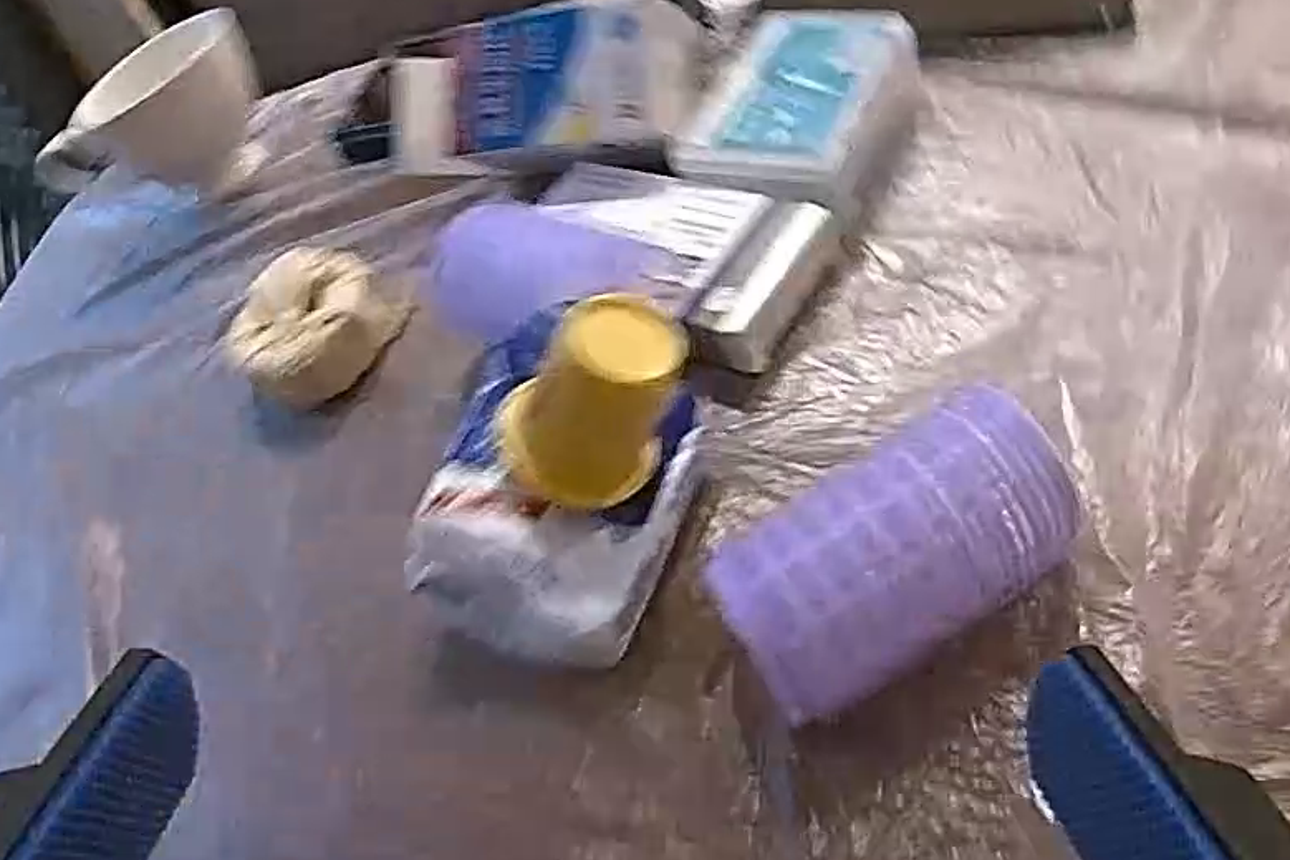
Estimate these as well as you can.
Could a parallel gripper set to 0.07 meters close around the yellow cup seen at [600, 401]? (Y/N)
Y
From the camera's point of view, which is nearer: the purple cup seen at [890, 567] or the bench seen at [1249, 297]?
the purple cup
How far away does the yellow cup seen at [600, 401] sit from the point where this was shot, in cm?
~21.2 centimeters
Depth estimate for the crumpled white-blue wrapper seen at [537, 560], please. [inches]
~8.8 inches
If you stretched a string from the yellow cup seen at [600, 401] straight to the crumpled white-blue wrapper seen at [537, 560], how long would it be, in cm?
~4.0 centimeters
